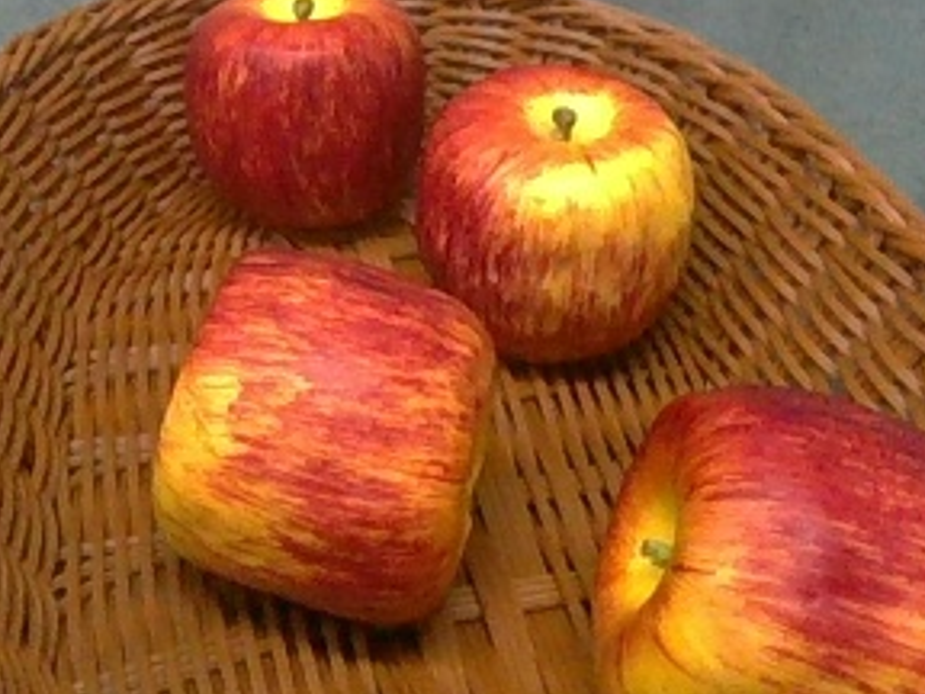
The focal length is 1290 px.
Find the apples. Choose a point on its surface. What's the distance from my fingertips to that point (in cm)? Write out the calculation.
Where the fingertips would meet: at (390, 437), depth ≈ 10.2 cm
Apples: at (325, 432), depth ≈ 22.3 cm
Forward = object depth − fingertip depth = 22.3 − 10.2 = 12.1 cm
Right of the fingertips ≈ -0.1 cm
Down from the fingertips ≈ 2.5 cm
Straight-line distance = √(forward² + right² + down²) = √(12.1² + (-0.1)² + 2.5²) = 12.4 cm
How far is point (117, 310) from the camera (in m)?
0.354
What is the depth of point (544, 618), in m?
0.261
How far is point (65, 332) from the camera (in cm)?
34.0
